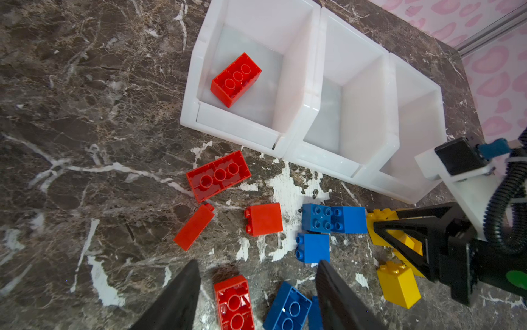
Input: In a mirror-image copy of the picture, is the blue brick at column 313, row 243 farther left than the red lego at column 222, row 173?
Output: Yes
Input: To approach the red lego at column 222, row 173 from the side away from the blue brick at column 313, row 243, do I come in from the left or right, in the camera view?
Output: Left
